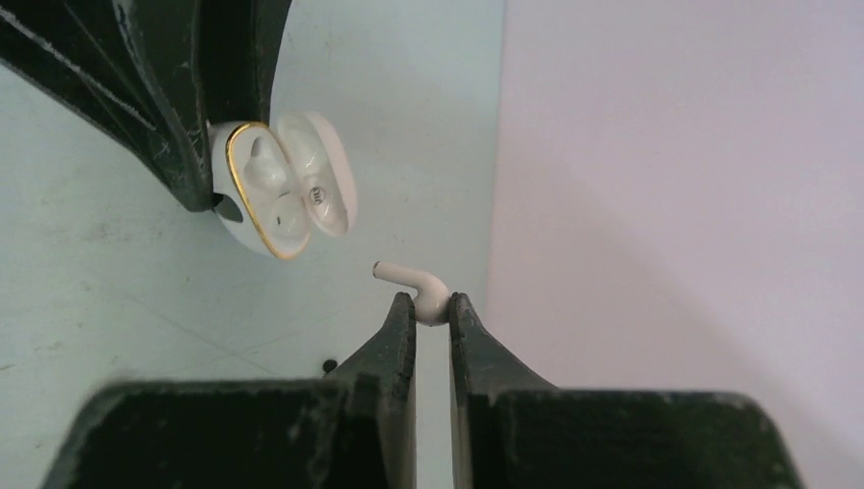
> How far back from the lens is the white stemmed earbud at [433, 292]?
The depth is 14cm.
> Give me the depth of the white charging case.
Close to 16cm.
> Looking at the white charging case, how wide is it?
About 5cm.
